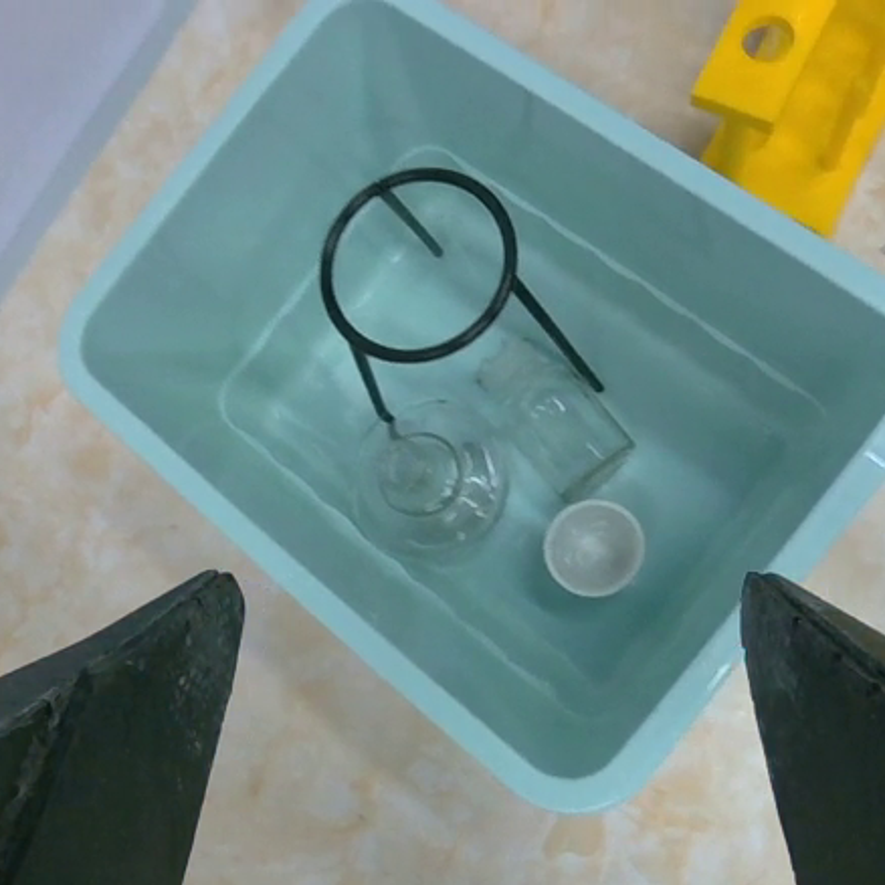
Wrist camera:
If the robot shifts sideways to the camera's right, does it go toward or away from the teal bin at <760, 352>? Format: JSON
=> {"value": "toward"}
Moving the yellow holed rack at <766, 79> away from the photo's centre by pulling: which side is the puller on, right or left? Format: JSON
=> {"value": "right"}
